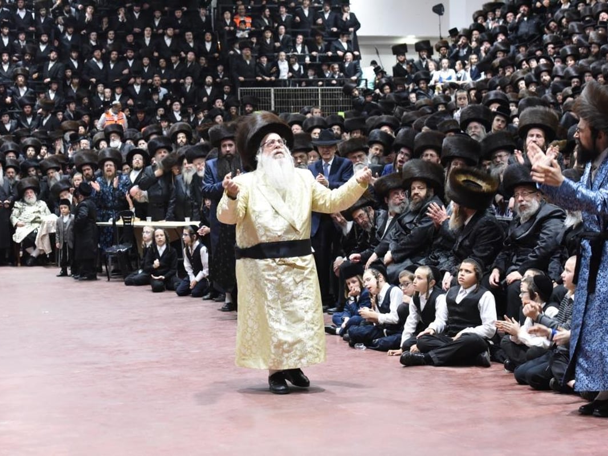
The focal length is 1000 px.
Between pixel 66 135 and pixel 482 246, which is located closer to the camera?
pixel 482 246

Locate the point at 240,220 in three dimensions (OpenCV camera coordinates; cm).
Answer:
(-42, -5, 665)

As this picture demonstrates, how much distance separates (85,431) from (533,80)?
11582 mm

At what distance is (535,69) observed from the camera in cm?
1617

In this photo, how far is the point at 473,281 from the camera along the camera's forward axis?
24.8ft

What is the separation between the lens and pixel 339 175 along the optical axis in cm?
1093

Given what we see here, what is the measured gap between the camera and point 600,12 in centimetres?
1816

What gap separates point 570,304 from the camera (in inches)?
253

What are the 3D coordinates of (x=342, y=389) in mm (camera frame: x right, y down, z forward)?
(252, 1064, 6600)

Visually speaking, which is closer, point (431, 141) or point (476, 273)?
point (476, 273)

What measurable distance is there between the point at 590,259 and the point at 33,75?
63.9 ft

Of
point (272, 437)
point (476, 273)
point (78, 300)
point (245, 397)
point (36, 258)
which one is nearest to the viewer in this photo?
point (272, 437)

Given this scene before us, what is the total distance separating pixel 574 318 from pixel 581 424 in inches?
22.7

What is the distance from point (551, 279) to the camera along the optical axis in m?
7.37

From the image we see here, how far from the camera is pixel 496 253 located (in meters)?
8.07

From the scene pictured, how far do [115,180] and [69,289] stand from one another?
7.17 feet

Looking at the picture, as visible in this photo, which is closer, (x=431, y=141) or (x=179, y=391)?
(x=179, y=391)

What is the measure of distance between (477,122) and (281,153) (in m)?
4.96

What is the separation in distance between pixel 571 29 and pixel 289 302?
43.7 ft

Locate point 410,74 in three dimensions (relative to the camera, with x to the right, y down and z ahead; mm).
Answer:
(2566, -3698, 24050)

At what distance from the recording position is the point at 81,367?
25.0ft

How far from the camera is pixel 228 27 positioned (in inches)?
962

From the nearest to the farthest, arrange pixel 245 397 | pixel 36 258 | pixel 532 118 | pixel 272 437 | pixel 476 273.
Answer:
pixel 272 437 → pixel 245 397 → pixel 476 273 → pixel 532 118 → pixel 36 258
